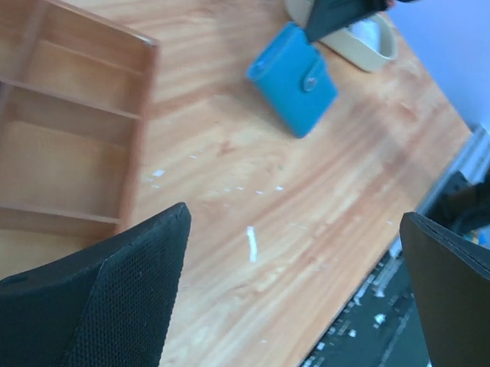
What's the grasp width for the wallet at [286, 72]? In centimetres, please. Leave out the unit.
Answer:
7.5
